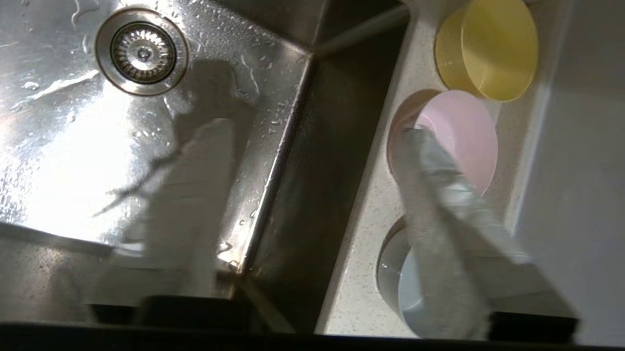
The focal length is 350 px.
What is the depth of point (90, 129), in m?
0.463
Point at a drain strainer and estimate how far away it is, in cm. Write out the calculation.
Pixel: (140, 42)
Edges: (119, 87), (163, 17)
Size in the image = √((163 − 119)² + (87 − 17)²) = 83 px
Physical size ≈ 11.7 cm
Depth = focal length × physical size ÷ size in the image = 350 × 11.7 ÷ 83 = 49.3 cm
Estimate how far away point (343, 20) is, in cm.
47.0
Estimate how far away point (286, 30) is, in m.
0.545
